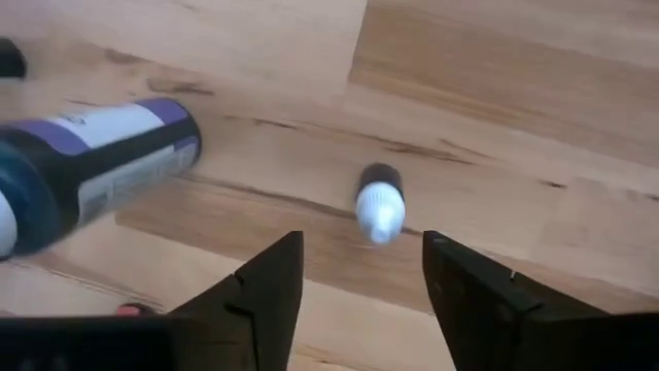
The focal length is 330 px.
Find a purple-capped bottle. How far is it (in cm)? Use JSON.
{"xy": [83, 160], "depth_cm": 9.2}
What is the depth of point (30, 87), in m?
0.155
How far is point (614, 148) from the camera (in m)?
0.128
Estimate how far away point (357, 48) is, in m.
0.128
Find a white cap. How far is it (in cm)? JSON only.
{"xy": [381, 204], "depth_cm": 11.8}
